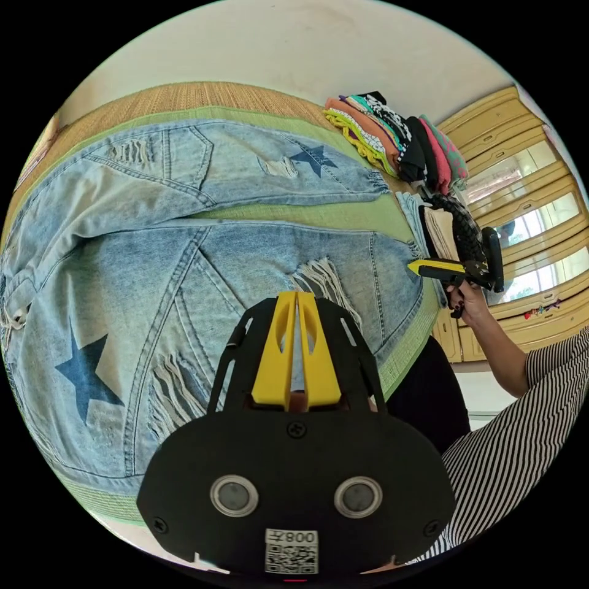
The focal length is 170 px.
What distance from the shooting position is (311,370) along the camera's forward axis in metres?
0.072

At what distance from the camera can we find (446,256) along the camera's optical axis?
1.335 feet

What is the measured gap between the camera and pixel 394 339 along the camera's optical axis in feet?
0.940

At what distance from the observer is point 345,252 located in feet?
0.905

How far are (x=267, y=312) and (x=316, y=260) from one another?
16.2 cm

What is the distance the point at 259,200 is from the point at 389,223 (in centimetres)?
34.9

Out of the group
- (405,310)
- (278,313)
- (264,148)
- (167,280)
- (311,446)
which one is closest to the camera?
(311,446)

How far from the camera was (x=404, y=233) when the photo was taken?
42.7 cm

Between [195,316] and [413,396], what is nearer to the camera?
[195,316]

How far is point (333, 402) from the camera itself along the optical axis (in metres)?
0.061

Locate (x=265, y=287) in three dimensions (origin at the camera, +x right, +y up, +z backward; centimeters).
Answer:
(-3.7, 1.6, -20.1)

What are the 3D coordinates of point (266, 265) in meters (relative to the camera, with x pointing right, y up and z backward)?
(-0.038, 0.043, -0.206)

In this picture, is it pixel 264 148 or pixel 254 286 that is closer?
pixel 254 286

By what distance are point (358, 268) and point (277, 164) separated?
24.1cm

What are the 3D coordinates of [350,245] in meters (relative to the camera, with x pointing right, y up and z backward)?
(0.091, 0.096, -0.285)

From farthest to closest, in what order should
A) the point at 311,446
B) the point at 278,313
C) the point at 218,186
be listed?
1. the point at 218,186
2. the point at 278,313
3. the point at 311,446

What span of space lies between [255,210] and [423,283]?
1.472 ft

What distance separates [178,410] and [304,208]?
0.320m

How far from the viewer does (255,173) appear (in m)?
0.228

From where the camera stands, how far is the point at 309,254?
239 millimetres

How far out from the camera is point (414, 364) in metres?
0.321

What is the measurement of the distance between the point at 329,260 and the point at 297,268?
0.058 metres

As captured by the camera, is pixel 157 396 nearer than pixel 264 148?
Yes
